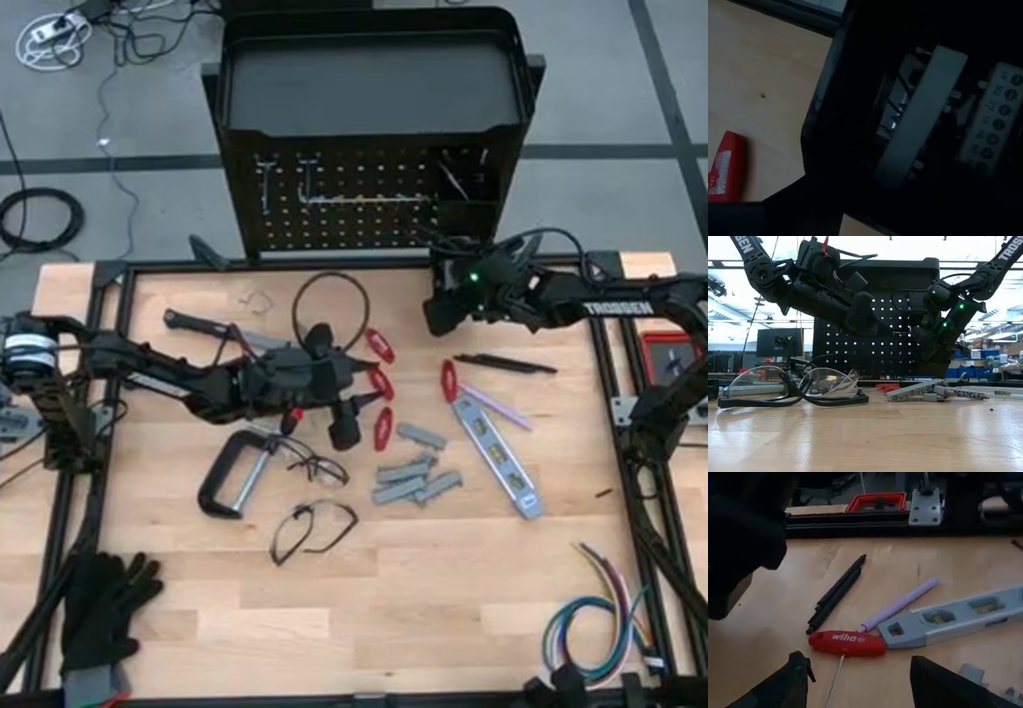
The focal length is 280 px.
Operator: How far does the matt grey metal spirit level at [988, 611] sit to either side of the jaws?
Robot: 151mm right, roughly.
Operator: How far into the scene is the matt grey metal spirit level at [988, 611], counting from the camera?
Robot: Its depth is about 285mm.
